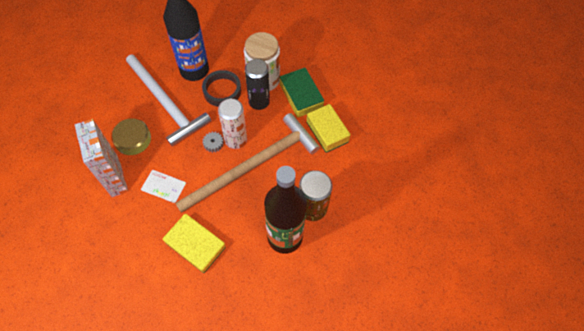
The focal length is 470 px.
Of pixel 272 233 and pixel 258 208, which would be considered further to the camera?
pixel 258 208

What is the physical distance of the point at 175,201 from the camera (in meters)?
1.038

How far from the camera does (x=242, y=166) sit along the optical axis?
3.454ft

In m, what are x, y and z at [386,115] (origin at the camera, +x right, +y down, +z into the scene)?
(0.229, -0.121, 1.151)

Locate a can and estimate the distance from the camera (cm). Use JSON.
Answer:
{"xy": [130, 136], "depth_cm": 107.1}

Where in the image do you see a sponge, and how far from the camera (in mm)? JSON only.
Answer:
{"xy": [328, 128], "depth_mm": 1088}

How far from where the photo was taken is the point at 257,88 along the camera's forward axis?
3.505 ft

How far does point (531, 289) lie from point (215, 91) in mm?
829

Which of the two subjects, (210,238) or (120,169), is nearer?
(210,238)

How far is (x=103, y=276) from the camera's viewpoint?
96.1cm

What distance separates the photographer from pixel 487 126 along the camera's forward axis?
1.142m

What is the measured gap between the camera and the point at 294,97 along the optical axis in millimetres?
1129

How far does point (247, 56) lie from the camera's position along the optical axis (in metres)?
1.082

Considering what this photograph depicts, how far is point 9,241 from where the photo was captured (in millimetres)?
991

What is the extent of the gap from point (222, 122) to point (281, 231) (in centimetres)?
28.7

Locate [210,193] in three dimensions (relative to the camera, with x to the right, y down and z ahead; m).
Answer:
(-0.179, 0.061, 1.031)

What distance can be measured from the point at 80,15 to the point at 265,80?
1.995ft

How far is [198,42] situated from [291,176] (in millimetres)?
509

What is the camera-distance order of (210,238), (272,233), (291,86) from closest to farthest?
(272,233) → (210,238) → (291,86)
